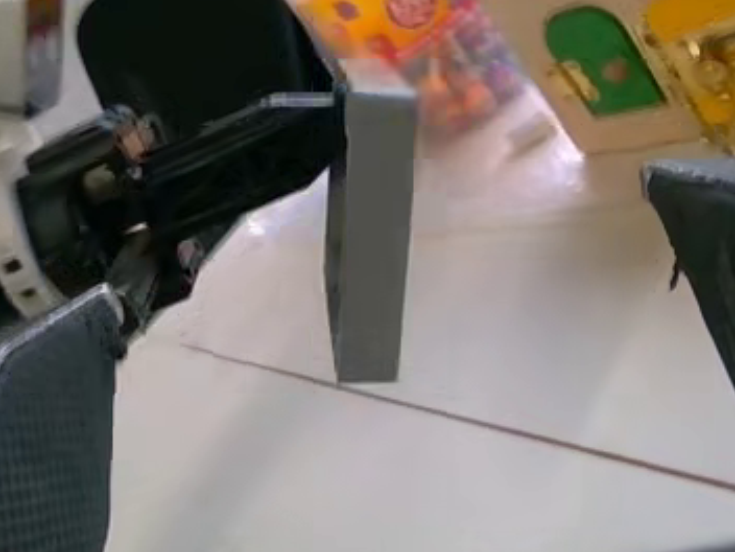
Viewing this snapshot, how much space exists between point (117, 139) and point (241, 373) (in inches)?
13.75

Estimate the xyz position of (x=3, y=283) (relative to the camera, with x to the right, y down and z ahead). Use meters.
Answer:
(-0.117, 0.002, 0.256)

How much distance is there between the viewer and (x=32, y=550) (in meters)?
0.079

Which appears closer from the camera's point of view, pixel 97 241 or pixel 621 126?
pixel 97 241

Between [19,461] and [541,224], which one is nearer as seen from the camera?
[19,461]

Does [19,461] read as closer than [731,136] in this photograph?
Yes

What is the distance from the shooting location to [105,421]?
0.099 metres

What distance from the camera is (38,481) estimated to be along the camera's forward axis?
81 mm

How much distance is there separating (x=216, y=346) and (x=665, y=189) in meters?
0.567

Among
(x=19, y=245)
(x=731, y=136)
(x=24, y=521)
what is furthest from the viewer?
(x=731, y=136)

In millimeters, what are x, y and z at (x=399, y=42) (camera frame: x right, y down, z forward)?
(25, -181, 627)

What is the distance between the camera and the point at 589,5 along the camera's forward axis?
0.404 meters

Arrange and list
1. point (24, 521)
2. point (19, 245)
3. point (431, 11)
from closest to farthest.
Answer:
point (24, 521) → point (19, 245) → point (431, 11)

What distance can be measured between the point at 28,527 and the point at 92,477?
1.3 cm

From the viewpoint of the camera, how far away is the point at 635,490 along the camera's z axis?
1.021 ft

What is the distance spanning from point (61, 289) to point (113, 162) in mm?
46

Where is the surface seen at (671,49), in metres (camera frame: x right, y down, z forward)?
(0.143, -0.107, 0.388)

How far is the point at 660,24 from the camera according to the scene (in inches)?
14.95

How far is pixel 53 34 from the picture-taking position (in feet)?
0.838

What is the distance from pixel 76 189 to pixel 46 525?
18.9 cm

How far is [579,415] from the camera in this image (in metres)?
0.354

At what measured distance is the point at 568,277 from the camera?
42.6 centimetres

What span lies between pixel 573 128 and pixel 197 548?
0.322m
